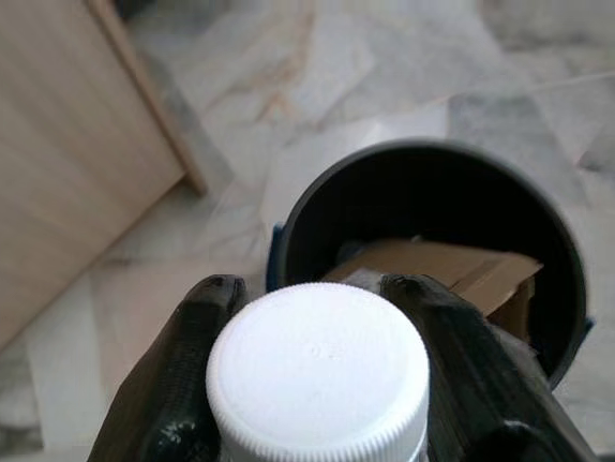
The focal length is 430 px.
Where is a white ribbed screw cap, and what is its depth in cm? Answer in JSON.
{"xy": [318, 374], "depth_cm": 5.9}
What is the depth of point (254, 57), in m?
0.82
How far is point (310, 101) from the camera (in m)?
0.79
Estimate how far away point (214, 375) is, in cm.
6.1
